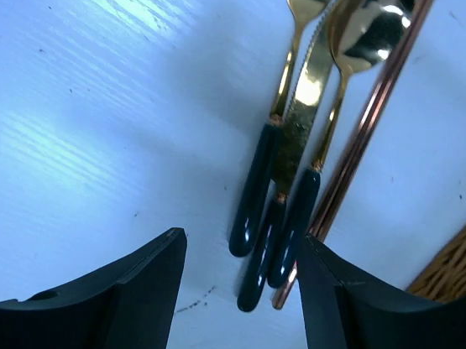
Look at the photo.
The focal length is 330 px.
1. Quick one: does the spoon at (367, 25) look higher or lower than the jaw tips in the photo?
Higher.
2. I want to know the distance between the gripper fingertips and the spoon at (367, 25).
113 mm.
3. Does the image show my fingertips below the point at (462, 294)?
No.
